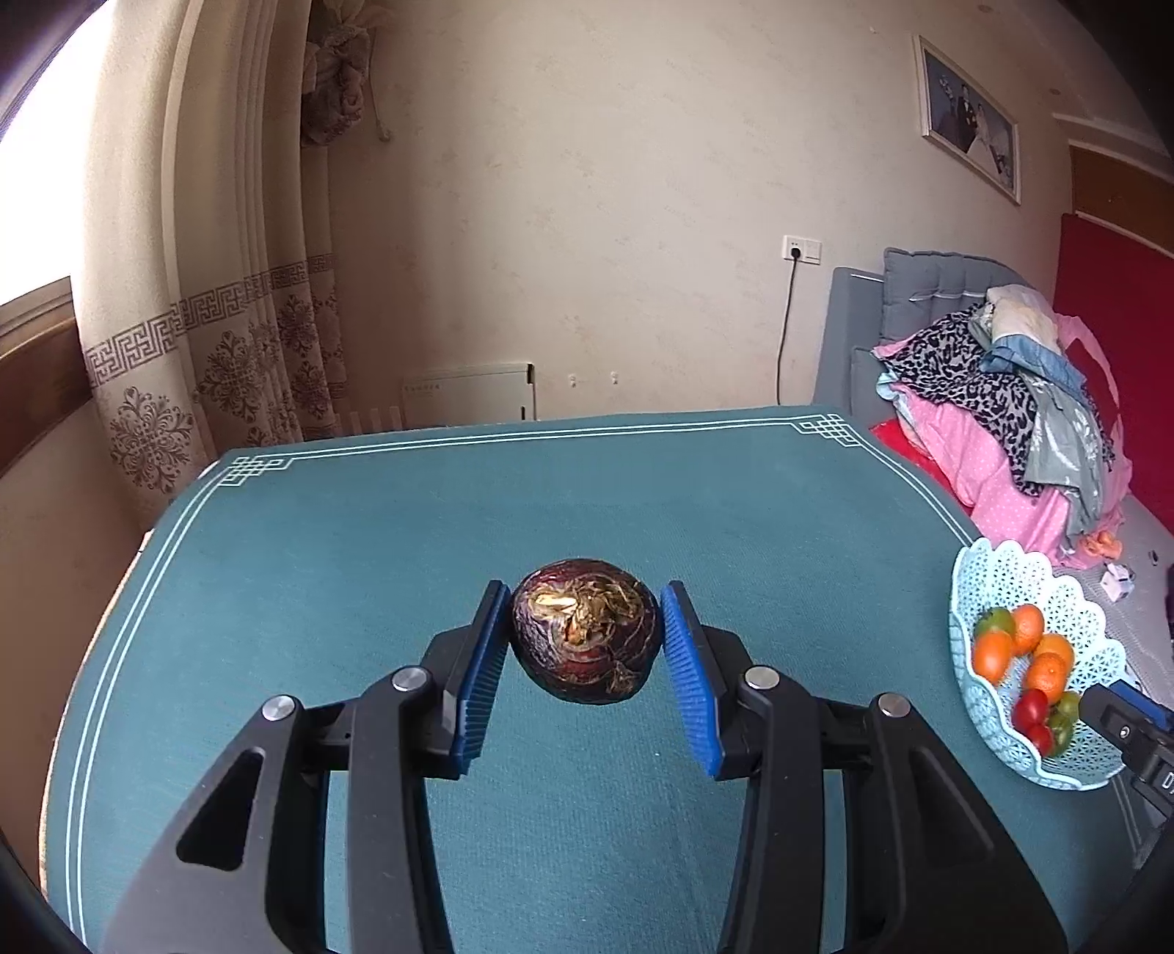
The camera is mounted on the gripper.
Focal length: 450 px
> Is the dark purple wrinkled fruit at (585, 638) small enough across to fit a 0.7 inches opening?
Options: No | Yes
No
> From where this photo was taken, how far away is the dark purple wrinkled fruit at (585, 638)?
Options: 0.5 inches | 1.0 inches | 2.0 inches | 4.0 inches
4.0 inches
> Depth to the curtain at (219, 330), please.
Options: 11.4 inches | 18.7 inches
18.7 inches
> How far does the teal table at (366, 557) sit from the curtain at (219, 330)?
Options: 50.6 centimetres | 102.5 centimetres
50.6 centimetres
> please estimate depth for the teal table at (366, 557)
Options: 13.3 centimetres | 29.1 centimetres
29.1 centimetres
